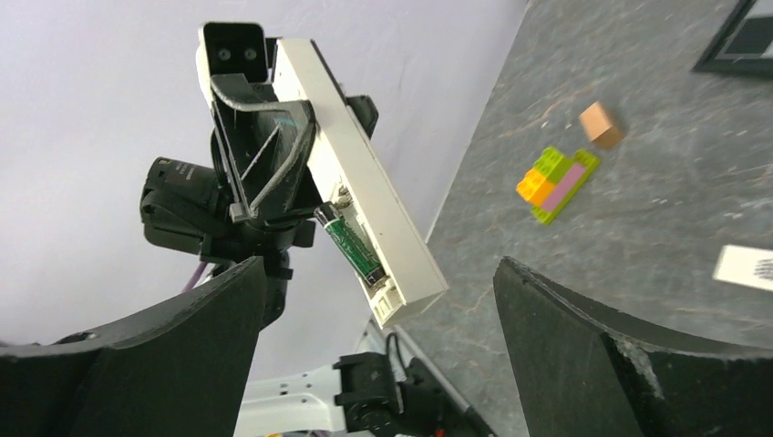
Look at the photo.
The photo places the battery at a depth of 6 inches.
Measured from the camera, the tan cube is 17 inches away.
Tip to tip, the tan cube measures about 2 inches.
